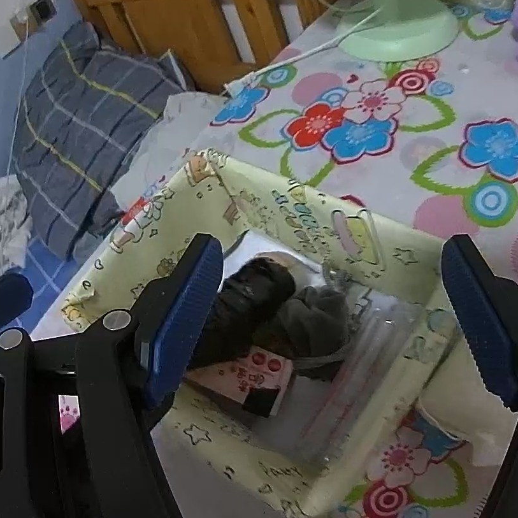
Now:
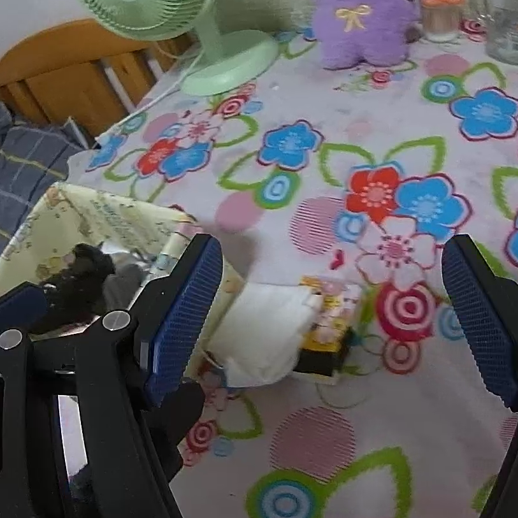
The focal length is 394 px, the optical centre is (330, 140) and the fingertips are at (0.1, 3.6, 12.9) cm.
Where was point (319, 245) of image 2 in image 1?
out of view
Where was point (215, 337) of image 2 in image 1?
[437, 393]
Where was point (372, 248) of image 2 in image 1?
out of view
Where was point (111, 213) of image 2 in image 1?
[303, 214]
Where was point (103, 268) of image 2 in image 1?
[281, 290]
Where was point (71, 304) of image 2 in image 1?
[231, 337]
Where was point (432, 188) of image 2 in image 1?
out of view
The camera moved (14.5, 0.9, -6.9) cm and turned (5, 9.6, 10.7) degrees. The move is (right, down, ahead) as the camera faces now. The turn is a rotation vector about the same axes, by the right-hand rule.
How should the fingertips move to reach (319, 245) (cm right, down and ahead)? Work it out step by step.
Match in image 1: out of view, so can't triangulate
Estimated depth ≈ 33.1 cm
Right of the camera ≈ -1.0 cm
Down from the camera ≈ 9.1 cm
Offset = (right, down, depth) - fingertips = (-1.0, 9.1, 33.1) - (0.1, 3.6, 12.9) = (-1.1, 5.5, 20.2) cm
If I closed now, would that point be between the fingertips? no
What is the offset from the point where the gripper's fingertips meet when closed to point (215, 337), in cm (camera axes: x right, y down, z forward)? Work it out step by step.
Match in image 1: (437, 393)
Lens distortion: too large to triangulate
Estimated depth ≈ 25.7 cm
Right of the camera ≈ -8.5 cm
Down from the camera ≈ 14.6 cm
Offset = (right, down, depth) - fingertips = (-8.5, 14.6, 25.7) - (0.1, 3.6, 12.9) = (-8.6, 11.0, 12.8) cm
If I closed now, would that point be between the fingertips? no
